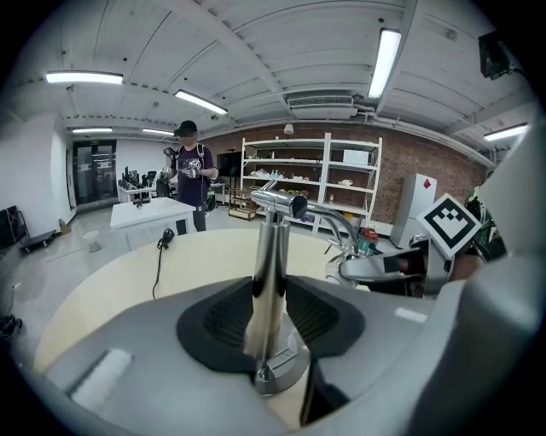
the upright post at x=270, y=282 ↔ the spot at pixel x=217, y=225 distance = 2.8 m
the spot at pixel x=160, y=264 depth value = 0.3 m
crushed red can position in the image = no crushed red can visible
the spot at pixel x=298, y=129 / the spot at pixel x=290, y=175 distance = 1.3 m
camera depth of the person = 1.1 m
